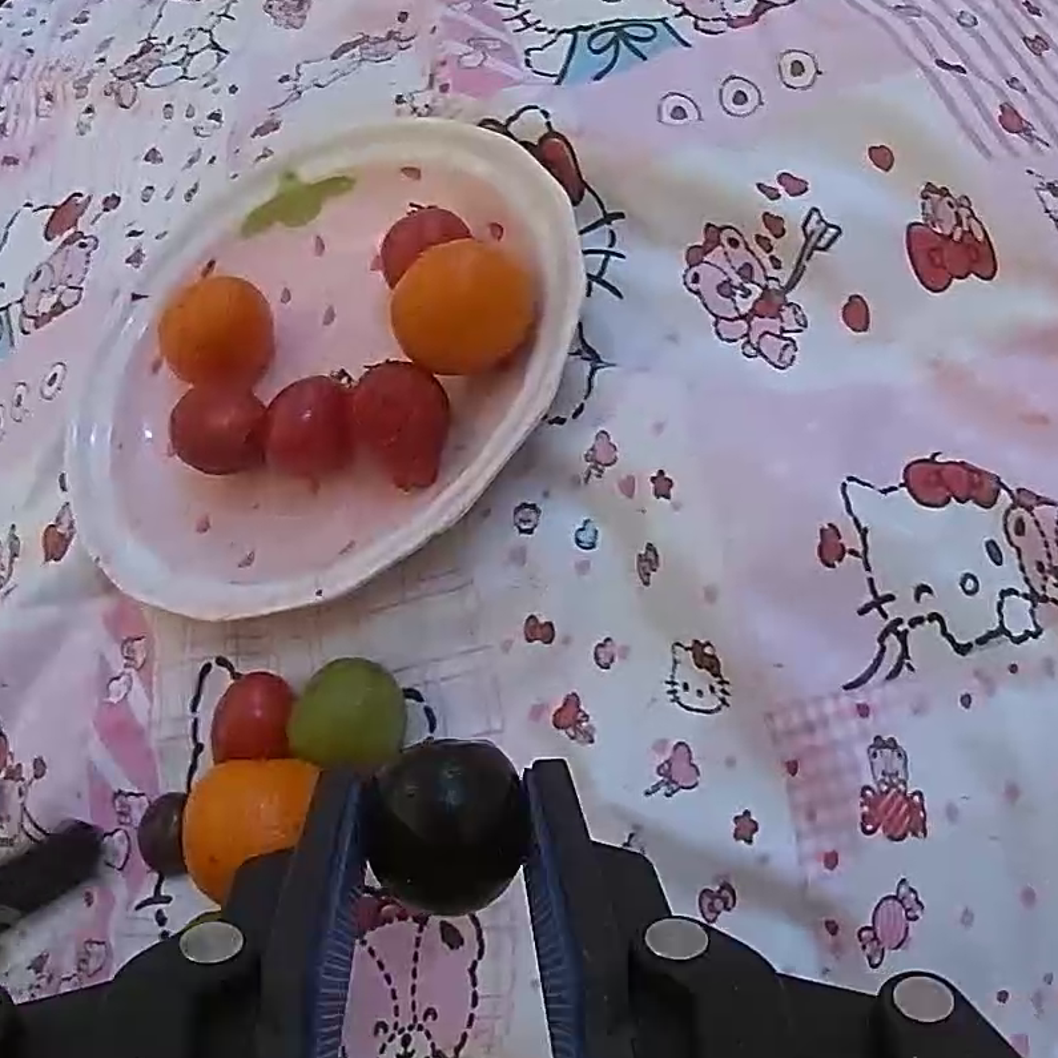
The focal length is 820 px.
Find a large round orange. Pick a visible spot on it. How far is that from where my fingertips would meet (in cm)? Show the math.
Where the fingertips would meet: pixel (450, 805), depth ≈ 12.9 cm
Large round orange: pixel (465, 297), depth ≈ 22.3 cm
Forward = object depth - fingertip depth = 22.3 - 12.9 = 9.4 cm
Right of the fingertips ≈ 0.5 cm
Down from the fingertips ≈ -11.6 cm
Straight-line distance = sqrt(forward^2 + right^2 + down^2) = sqrt(9.4^2 + 0.5^2 + (-11.6)^2) = 14.9 cm
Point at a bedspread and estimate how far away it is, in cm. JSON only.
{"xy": [1005, 550], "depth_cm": 14.8}
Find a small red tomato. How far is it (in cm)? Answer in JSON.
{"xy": [427, 225], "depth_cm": 25.4}
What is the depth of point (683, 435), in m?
0.20
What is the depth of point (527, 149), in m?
0.25
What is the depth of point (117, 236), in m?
0.34
